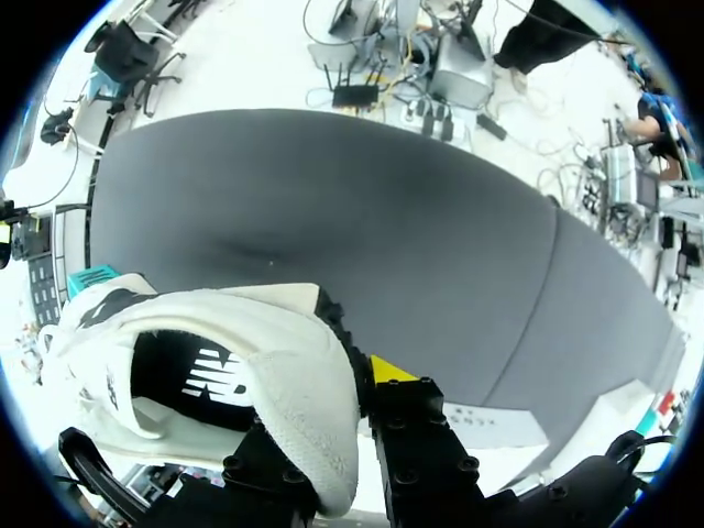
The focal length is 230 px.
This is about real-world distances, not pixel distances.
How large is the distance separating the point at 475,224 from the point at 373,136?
17.6 cm

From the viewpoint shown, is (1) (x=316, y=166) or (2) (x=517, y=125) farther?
(2) (x=517, y=125)

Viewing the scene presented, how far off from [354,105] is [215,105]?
92.0 cm

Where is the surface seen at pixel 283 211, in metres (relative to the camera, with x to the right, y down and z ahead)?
(-0.096, -0.080, 0.298)

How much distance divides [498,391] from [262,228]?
46.7 centimetres

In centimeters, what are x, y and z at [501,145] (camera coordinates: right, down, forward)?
(74.5, -63.3, 87.8)

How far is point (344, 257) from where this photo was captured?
29.9cm

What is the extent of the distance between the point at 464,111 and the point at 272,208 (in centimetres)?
98.3

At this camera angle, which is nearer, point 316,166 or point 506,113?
point 316,166

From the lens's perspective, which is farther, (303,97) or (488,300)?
(303,97)

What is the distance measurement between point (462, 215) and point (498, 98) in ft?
3.917

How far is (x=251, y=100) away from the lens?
36.58 inches

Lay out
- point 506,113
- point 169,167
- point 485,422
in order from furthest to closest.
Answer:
1. point 506,113
2. point 169,167
3. point 485,422

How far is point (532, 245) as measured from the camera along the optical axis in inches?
10.36

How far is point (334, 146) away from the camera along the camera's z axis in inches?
10.80

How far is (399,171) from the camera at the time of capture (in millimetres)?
271

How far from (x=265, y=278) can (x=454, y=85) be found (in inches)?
38.72

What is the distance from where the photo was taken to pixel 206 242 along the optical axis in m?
0.321

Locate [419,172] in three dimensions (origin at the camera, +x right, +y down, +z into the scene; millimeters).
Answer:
(83, -125, 268)

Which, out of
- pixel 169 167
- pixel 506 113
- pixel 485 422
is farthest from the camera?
pixel 506 113

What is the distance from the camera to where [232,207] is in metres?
0.305

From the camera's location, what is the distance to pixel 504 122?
0.842 m

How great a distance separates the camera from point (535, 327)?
0.282 m
